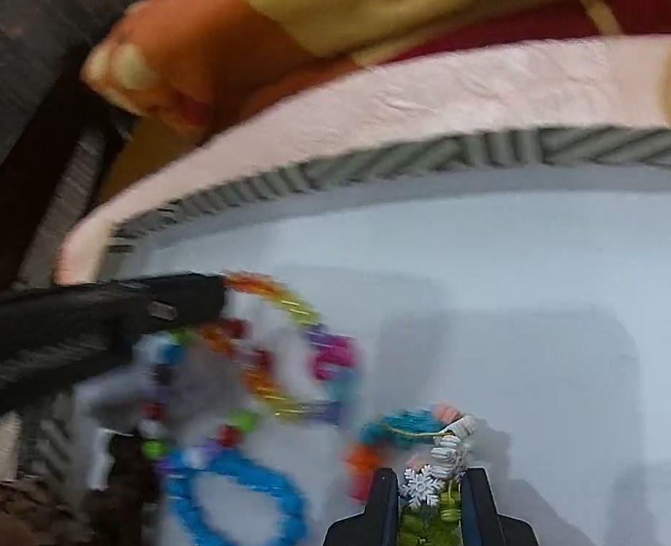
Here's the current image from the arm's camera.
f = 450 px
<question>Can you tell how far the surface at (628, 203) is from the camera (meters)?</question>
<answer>0.151 metres</answer>
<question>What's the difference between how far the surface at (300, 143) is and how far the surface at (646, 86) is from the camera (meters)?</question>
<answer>0.072 metres</answer>
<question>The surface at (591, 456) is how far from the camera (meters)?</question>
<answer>0.114 metres</answer>
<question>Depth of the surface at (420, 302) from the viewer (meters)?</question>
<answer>0.172 metres</answer>
